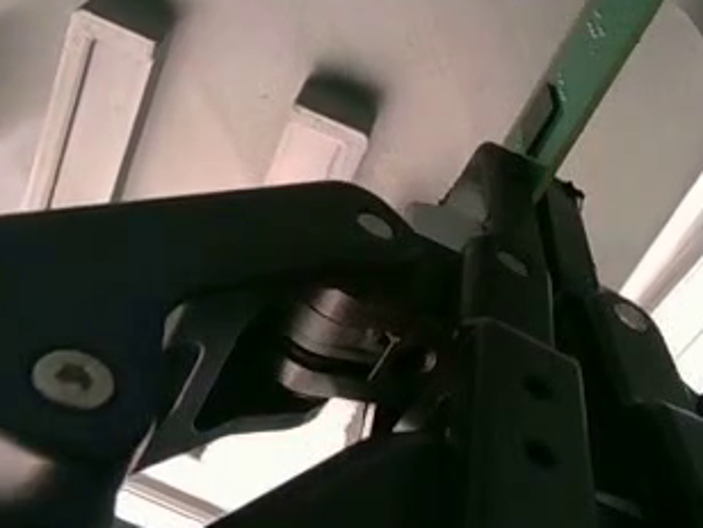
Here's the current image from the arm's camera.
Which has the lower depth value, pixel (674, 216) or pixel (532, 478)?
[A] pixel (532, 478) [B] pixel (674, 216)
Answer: A
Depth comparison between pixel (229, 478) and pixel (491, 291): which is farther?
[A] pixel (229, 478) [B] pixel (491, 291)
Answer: A
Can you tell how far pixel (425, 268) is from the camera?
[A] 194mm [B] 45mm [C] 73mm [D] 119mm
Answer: D
